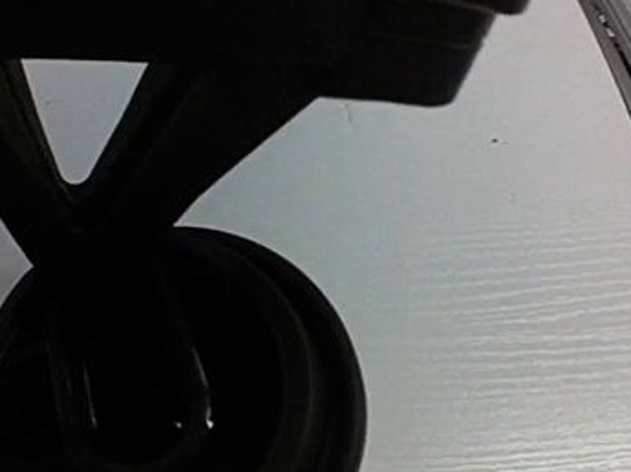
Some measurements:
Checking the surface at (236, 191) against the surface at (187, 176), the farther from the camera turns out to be the surface at (236, 191).
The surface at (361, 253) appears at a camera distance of 25.4 cm.
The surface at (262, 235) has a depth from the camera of 26.1 cm.
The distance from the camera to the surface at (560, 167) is 27.4 cm.
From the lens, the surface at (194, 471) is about 10.1 cm away.
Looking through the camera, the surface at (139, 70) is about 32.2 cm away.
